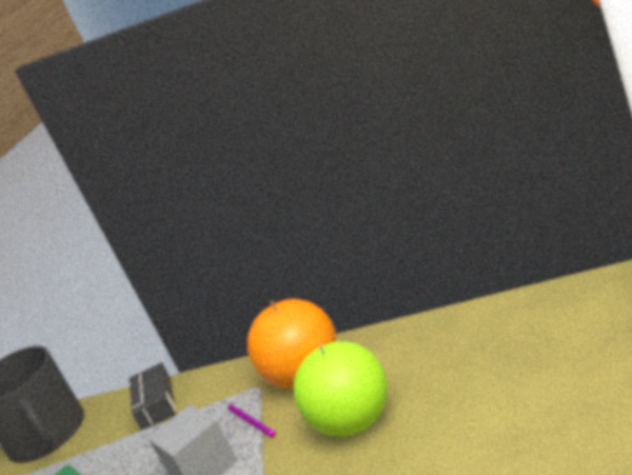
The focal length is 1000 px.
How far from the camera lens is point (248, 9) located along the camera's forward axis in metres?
1.220

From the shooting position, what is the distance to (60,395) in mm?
1034

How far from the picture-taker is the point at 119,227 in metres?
1.412

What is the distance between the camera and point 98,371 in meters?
2.825

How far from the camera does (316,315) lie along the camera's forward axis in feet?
3.061

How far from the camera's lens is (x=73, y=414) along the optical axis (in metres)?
1.048

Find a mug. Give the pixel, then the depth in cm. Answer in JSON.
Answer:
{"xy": [28, 409], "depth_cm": 98.3}

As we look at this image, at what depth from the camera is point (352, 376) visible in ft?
2.725

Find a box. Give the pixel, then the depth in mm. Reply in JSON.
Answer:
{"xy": [152, 395], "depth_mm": 1001}

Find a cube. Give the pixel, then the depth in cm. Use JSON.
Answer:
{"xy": [194, 449], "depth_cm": 86.8}

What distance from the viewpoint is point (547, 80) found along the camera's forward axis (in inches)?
47.80

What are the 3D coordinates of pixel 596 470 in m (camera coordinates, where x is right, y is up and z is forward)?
(0.200, -0.166, 0.727)

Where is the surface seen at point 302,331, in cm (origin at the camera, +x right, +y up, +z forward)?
(-1.3, -8.5, 91.7)
